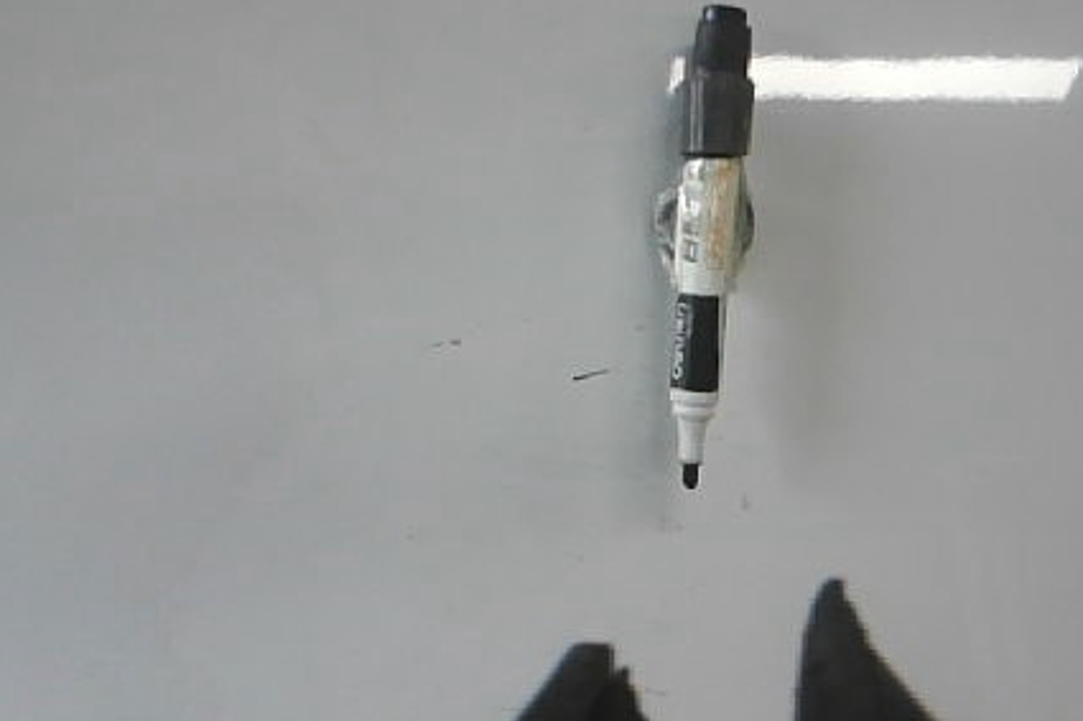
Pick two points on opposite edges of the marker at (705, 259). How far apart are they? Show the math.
Real size ≈ 13.7 cm
Endpoints: (685, 485), (728, 5)
Size in pixels = √((728 − 685)² + (485 − 5)²) = 482 px
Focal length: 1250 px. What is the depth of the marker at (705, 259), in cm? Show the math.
Distance = focal length × real size / size in pixels = 1250 × 13.7 / 482 = 35.5 cm
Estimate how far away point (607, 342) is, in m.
0.384
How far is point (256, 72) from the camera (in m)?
0.357
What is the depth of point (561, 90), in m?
0.366
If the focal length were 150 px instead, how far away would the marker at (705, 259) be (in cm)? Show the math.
Distance = focal length × real size / size in pixels = 150 × 13.7 / 482 = 4.3 cm
